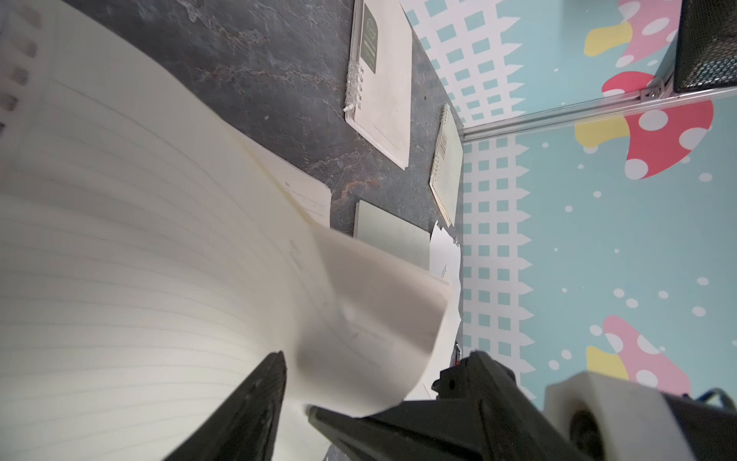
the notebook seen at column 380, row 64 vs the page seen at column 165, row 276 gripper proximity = The page.
